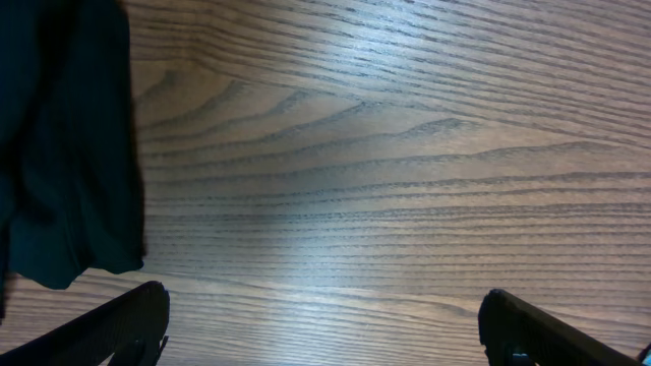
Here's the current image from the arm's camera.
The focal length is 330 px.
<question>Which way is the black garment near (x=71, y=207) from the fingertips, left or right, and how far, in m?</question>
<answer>Roughly 0.118m to the left.</answer>
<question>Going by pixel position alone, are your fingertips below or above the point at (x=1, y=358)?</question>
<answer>The fingertips appear above the point at (x=1, y=358) in the image.</answer>
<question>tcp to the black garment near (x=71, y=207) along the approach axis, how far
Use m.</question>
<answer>Around 0.061m forward.</answer>
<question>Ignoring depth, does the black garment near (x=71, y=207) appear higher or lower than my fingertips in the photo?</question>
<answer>The black garment near (x=71, y=207) is higher in the photo.</answer>
